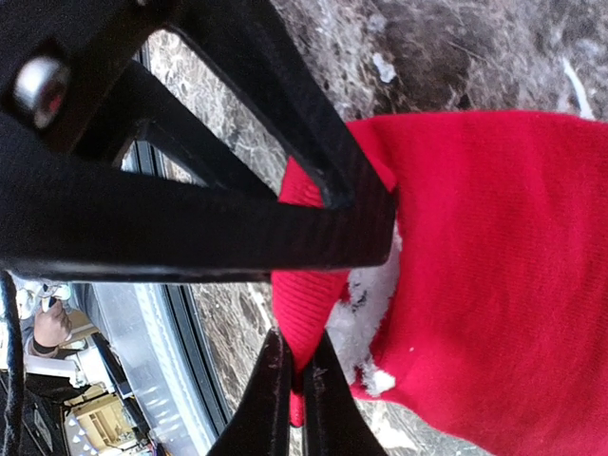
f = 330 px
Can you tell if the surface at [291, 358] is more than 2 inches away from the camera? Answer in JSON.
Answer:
{"value": true}
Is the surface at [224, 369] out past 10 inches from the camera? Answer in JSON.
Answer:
{"value": false}
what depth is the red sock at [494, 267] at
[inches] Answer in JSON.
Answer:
{"value_in": 2.5}
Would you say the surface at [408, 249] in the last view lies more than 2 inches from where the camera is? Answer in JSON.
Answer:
{"value": true}
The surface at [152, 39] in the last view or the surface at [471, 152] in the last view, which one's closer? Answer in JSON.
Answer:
{"value": "surface at [471, 152] in the last view"}
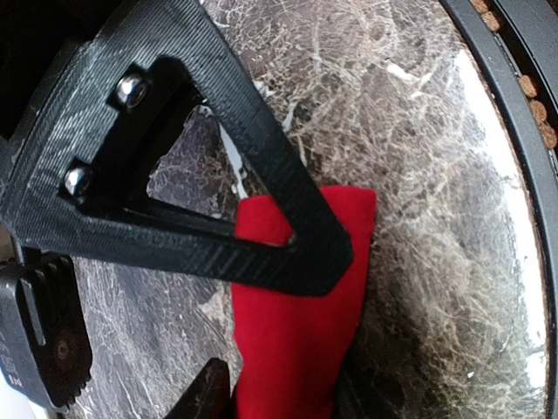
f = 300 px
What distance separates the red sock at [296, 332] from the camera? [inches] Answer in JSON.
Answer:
{"value_in": 3.0}
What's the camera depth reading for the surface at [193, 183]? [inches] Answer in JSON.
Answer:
{"value_in": 5.2}
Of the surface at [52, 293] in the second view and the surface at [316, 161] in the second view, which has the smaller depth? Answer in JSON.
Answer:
{"value": "surface at [52, 293] in the second view"}
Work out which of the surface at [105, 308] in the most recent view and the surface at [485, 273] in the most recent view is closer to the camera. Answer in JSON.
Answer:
{"value": "surface at [485, 273] in the most recent view"}
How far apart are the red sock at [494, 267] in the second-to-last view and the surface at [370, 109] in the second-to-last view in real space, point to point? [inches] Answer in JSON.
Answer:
{"value_in": 1.9}
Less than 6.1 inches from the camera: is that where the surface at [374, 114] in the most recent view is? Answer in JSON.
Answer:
{"value": true}
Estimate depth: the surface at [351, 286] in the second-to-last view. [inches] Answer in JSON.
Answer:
{"value_in": 3.4}
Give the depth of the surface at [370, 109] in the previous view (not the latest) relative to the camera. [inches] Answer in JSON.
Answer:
{"value_in": 2.9}
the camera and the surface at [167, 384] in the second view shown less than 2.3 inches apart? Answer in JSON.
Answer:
{"value": false}
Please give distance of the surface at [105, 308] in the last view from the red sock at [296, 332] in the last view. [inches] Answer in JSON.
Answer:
{"value_in": 6.5}
